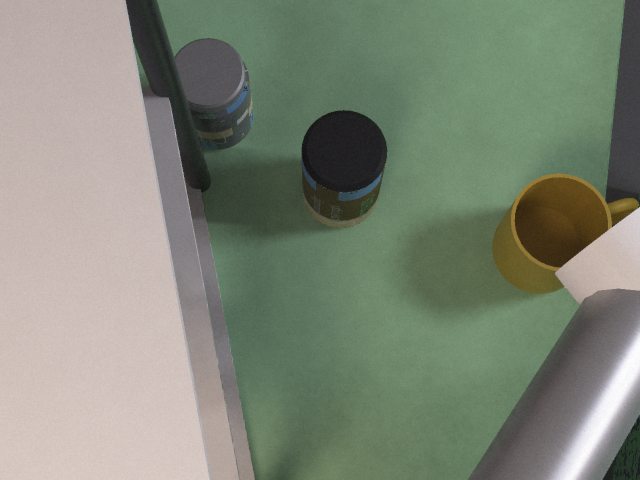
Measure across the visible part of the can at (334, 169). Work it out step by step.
Physical span ≈ 6.3 cm
Endpoints: (302, 169), (384, 169)
Span in the image = 384 - 302 = 82 px
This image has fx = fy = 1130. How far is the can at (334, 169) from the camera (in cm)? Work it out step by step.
Depth = focal length · physical span / span in the image = 1130 · 6.3 / 82 = 86.8 cm
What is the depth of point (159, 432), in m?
0.487
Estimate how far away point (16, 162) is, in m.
0.514
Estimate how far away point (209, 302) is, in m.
0.950
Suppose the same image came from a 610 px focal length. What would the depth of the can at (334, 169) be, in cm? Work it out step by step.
Depth = focal length · physical span / span in the image = 610 · 6.3 / 82 = 46.9 cm
